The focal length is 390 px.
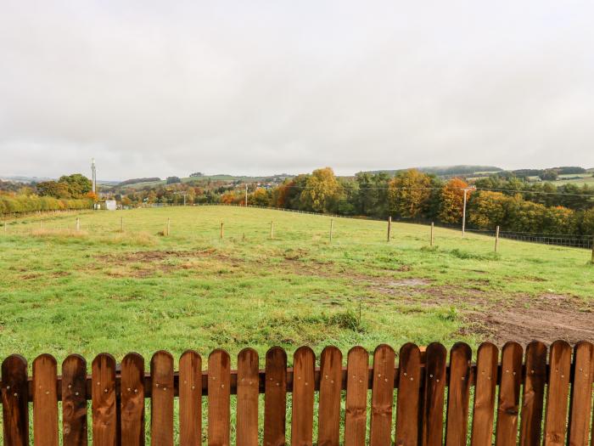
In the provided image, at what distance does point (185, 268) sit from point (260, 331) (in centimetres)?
790

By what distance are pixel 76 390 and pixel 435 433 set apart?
2.28 metres

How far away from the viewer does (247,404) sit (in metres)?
2.47

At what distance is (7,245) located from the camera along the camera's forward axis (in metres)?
20.3

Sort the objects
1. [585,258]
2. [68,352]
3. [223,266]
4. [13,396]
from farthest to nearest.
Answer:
[585,258] > [223,266] > [68,352] > [13,396]

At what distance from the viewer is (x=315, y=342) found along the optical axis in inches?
250

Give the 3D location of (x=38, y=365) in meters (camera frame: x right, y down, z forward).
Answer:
(-1.46, 0.81, 2.23)

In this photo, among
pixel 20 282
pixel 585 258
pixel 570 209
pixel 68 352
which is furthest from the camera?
pixel 570 209

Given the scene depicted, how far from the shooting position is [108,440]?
2.39 metres

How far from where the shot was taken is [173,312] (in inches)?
319

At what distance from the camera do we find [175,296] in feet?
31.4

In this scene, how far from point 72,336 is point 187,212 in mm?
59309

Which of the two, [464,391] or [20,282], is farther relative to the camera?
[20,282]

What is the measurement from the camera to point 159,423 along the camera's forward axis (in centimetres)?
244

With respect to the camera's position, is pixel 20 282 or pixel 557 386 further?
pixel 20 282

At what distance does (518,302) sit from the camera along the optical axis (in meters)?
9.74

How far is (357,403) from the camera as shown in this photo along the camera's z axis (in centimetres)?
253

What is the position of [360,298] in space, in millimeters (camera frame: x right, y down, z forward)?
(1588, 1897, 9914)

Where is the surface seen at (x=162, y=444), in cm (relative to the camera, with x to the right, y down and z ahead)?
(-85, 140, 250)

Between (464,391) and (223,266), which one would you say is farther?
(223,266)

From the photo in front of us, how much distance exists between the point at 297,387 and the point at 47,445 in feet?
5.06

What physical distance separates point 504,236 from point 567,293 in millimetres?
58614

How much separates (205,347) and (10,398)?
152 inches
